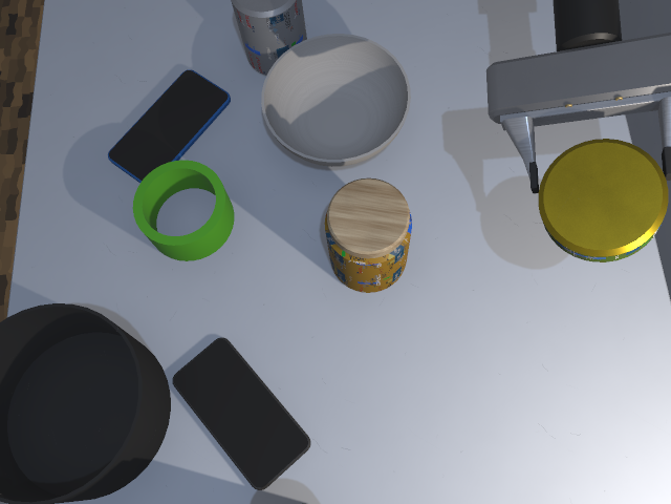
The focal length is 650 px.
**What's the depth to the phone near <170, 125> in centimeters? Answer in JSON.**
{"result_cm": 74.6}

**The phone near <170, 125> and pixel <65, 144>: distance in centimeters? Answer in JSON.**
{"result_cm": 12.5}

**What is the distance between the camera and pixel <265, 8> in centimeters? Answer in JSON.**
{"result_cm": 66.9}

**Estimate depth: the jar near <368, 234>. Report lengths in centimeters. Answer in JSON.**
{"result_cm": 57.4}

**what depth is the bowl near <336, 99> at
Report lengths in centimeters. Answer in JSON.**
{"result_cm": 75.2}

